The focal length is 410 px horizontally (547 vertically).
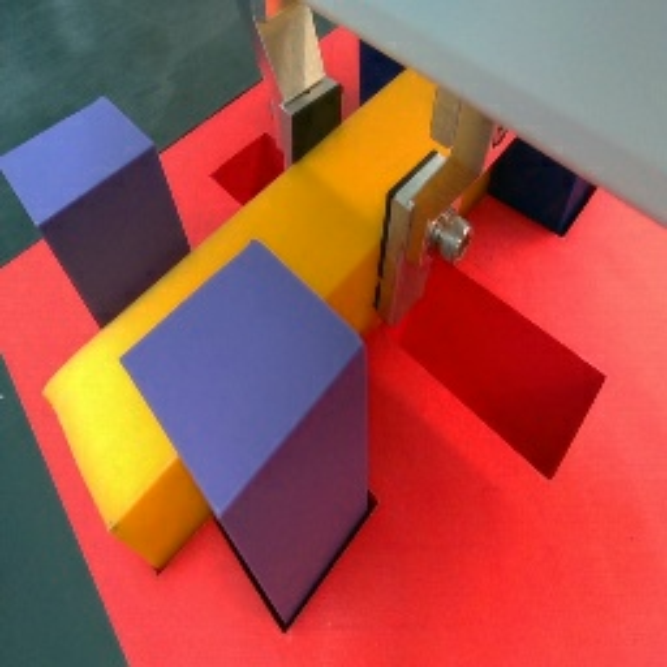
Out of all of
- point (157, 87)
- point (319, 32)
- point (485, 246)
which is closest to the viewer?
point (485, 246)

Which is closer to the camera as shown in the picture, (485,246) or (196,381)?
(196,381)

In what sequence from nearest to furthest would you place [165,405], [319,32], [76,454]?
[165,405] → [76,454] → [319,32]

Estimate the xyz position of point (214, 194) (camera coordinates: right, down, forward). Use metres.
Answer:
(-0.050, -0.048, 0.183)

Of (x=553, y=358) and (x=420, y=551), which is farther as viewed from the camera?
(x=553, y=358)

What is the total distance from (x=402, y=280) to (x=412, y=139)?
4.1 centimetres

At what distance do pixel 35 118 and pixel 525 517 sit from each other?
319 mm

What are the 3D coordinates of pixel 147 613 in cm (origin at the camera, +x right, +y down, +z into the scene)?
(-4.4, 5.2, 10.0)

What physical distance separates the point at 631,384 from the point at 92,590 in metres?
0.197

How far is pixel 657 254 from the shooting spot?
0.141 m

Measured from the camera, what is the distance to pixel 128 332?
0.338ft

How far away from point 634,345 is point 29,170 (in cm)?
17.5

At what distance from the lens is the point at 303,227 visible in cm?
12.0

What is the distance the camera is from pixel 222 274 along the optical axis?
0.078m

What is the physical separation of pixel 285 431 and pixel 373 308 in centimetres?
7.9

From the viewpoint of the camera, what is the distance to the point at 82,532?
4.41 inches

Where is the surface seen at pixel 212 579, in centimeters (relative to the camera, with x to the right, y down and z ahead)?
(-2.9, 4.6, 10.3)

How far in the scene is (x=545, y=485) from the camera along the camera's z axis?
0.107 meters

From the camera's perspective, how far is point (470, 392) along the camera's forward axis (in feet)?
0.563

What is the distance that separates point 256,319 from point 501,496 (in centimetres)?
7.7

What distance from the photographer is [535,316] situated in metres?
0.134

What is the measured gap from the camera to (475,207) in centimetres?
16.1

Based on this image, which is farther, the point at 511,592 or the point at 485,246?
the point at 485,246
